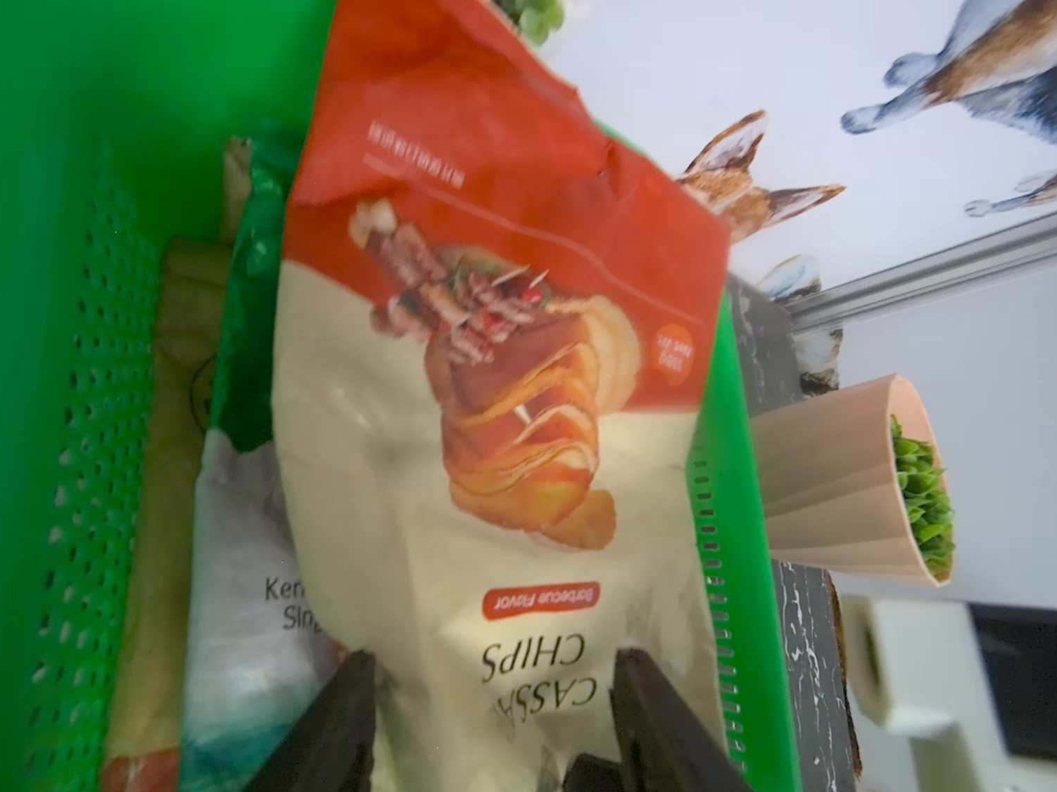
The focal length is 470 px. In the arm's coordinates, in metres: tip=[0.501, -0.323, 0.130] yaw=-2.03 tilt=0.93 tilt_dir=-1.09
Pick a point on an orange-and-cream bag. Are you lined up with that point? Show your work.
Orange-and-cream bag: pixel (505, 269)
Going straight down, the gripper lands at: (431, 648)
Error right in the picture ≈ 0.019 m
Error up in the picture ≈ 0.101 m
Picture right, in the arm's axes = (cos(yaw), sin(yaw)) = (cos(-2.03), sin(-2.03)) = (-0.443, -0.896)
Picture up, in the arm's axes = (-sin(yaw), cos(yaw)) = (0.896, -0.443)
Move = error right × picture right + error up × picture up = 0.019 × (-0.443, -0.896) + 0.101 × (0.896, -0.443) = (0.082, -0.062) m
Target = tip + move = (0.501, -0.323) + (0.082, -0.062) = (0.583, -0.385) m
Length of the move = √(0.082² + (-0.062)²) = 0.103 m
Lined up (within 0.02 m)? 0.103 ≥ 0.02, so no
